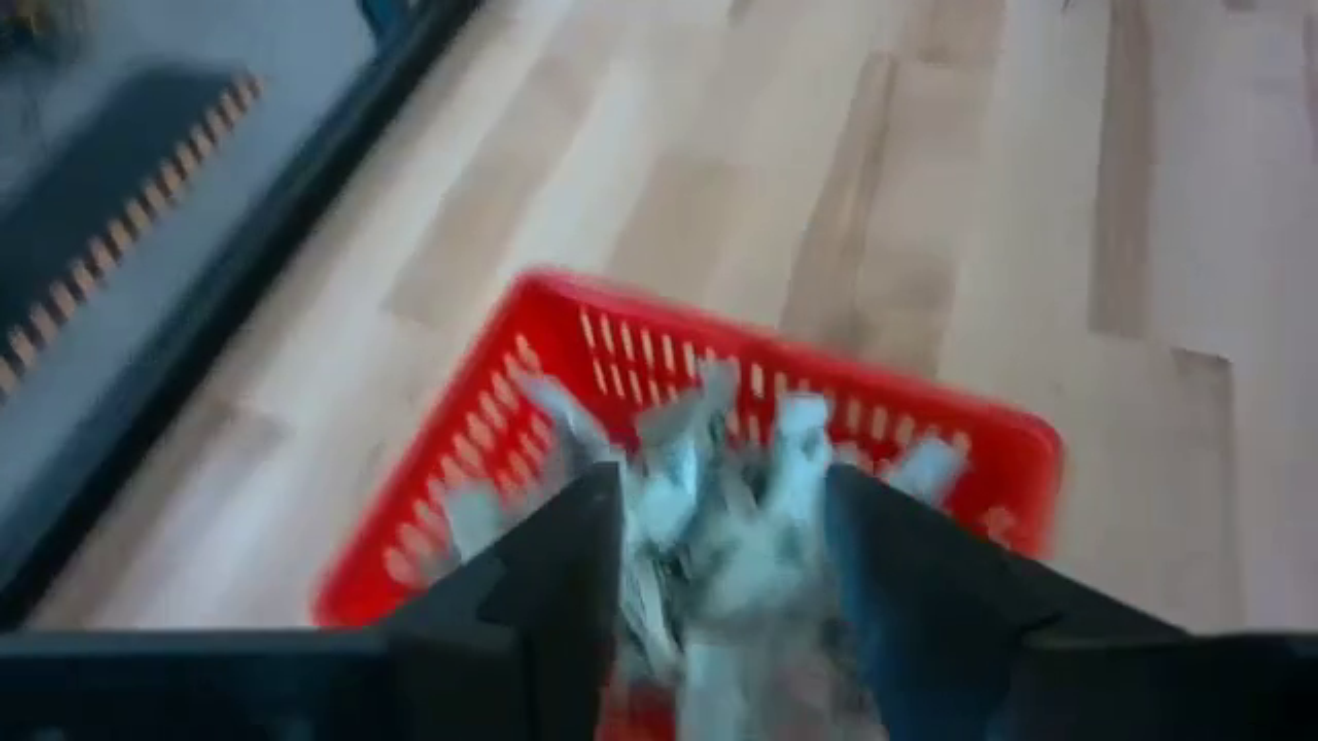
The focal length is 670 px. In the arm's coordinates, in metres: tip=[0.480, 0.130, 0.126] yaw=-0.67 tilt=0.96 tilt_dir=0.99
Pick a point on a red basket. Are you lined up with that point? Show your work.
Red basket: pixel (620, 342)
Spot straight below the gripper: (741, 603)
Offset right in the picture: about -0.031 m
Offset up in the picture: about 0.079 m
Picture right, in the arm's axes = (cos(yaw), sin(yaw)) = (cos(-0.67), sin(-0.67)) = (0.784, -0.621)
Picture up, in the arm's axes = (-sin(yaw), cos(yaw)) = (0.621, 0.784)
Move = offset right * picture right + offset up * picture up = -0.031 * (0.784, -0.621) + 0.079 * (0.621, 0.784) = (0.025, 0.081) m
Goal = tip + move = (0.480, 0.130) + (0.025, 0.081) = (0.505, 0.211) m
Distance to move = sqrt(0.025^2 + 0.081^2) = 0.085 m
Lined up (within 0.02 m)? 0.085 >= 0.02, so no
